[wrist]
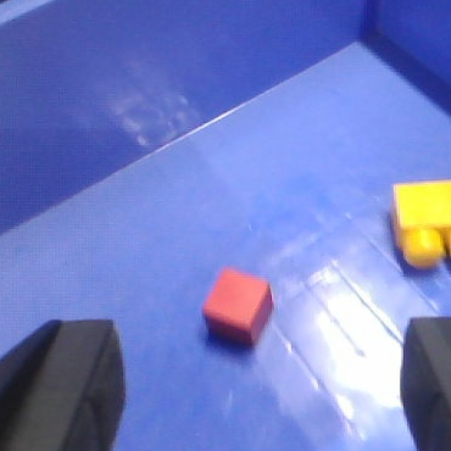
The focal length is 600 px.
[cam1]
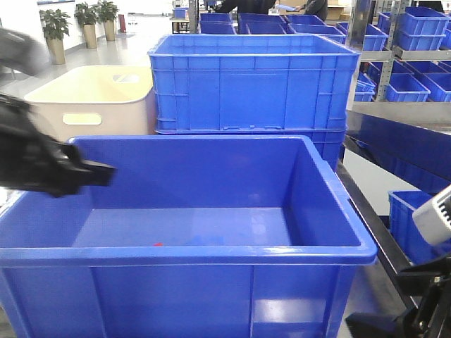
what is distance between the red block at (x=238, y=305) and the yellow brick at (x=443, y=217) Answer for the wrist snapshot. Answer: 148 millimetres
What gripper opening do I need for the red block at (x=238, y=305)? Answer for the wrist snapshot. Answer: 42 millimetres
